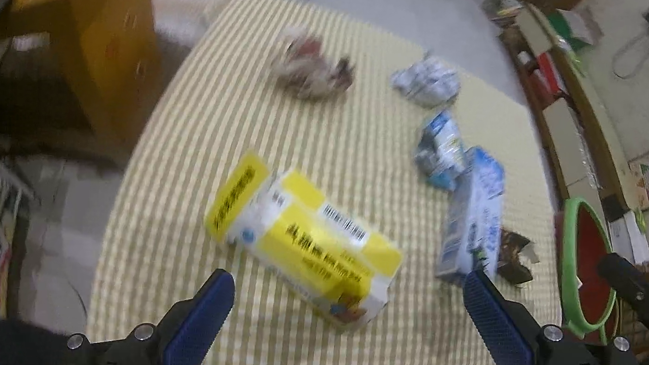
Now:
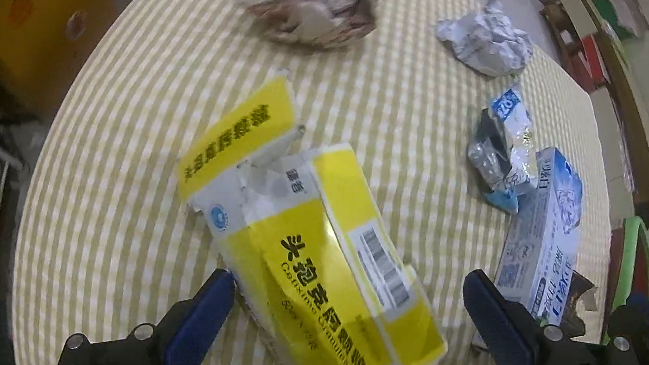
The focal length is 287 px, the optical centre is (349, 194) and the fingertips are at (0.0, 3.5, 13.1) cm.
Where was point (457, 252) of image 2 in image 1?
[414, 215]
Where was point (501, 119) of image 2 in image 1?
[436, 132]
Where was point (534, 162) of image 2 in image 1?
[460, 156]
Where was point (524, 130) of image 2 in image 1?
[452, 137]
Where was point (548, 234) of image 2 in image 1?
[473, 199]
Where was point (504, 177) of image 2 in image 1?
[438, 166]
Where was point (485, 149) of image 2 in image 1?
[427, 153]
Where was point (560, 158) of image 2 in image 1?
[481, 152]
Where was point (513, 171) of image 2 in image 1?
[440, 161]
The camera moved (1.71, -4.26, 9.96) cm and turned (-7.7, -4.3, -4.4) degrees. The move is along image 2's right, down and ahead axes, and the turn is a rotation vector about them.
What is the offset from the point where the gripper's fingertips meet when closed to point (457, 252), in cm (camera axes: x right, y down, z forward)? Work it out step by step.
Match in image 1: (414, 215)
Lens distortion: small
With the camera's turn undone = (414, 215) rotated by (7.7, 4.3, 4.4) degrees = (437, 182)
Disparity in y = 182 - 252 = -70 px
Pixels from centre = 182 - 194 = -12 px
Depth = (focal length * move down - pixels from centre * move ahead) / disparity = (287 * (-4.26) - (-12) * 9.96) / (-70) = (-1222.62 - (-119.52)) / (-70) = -1103.1 / (-70) = 15.8 cm
Right of the camera ≈ 6.3 cm
Down from the camera ≈ 3.4 cm
From the fingertips = (right, down, depth) - fingertips = (6.3, 3.4, 15.8) - (0.0, 3.5, 13.1) = (6.3, -0.1, 2.7) cm
Between the fingers? no
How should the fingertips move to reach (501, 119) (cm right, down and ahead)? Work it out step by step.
Match in image 1: (436, 132)
Lens distortion: too large to triangulate
Depth ≈ 15.1 cm
Right of the camera ≈ 9.2 cm
Down from the camera ≈ -4.5 cm
From the fingertips = (right, down, depth) - fingertips = (9.2, -4.5, 15.1) - (0.0, 3.5, 13.1) = (9.2, -8.0, 2.0) cm
Between the fingers? no
